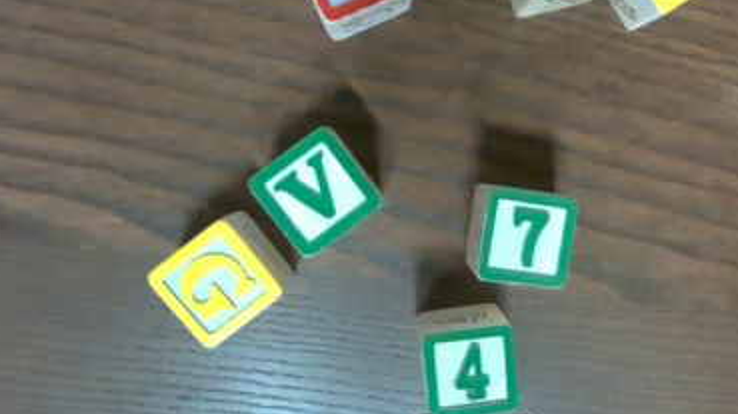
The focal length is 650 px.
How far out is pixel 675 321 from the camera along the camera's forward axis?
236 mm

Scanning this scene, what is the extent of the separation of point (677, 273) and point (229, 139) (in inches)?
6.77

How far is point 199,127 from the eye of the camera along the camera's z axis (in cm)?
23.4

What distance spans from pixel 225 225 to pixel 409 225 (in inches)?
2.55

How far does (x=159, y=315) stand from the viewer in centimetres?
24.0

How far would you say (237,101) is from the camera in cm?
23.3

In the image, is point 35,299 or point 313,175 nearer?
point 313,175

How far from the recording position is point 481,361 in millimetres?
208

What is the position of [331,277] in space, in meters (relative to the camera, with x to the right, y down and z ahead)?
(-0.013, 0.025, 0.237)

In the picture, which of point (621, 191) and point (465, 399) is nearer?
point (465, 399)

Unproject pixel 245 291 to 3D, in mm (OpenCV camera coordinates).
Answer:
(-37, 26, 207)

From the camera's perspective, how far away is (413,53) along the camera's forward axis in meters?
0.230

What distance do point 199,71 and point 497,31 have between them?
0.341 ft

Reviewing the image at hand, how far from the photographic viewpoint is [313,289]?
0.238 m

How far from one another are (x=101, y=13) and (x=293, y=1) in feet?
0.206

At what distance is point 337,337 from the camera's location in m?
0.239

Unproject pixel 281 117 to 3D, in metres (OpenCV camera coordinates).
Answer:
(-0.029, -0.031, 0.233)

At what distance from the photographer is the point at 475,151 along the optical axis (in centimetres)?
23.3

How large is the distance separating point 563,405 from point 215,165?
6.11 inches

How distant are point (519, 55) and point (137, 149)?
136 mm
